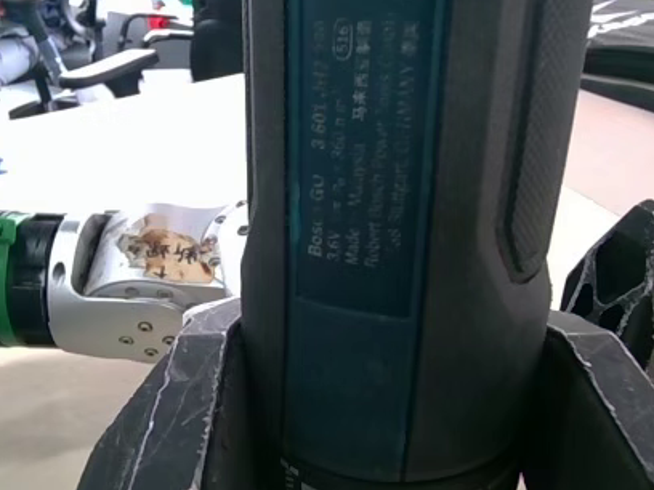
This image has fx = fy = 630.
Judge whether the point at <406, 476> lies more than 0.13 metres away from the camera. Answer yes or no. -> no
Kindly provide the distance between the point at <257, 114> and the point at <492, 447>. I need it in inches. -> 1.9 inches
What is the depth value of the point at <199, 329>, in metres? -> 0.079 metres
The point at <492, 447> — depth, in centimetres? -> 7.5 centimetres
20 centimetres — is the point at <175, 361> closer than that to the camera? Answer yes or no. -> yes
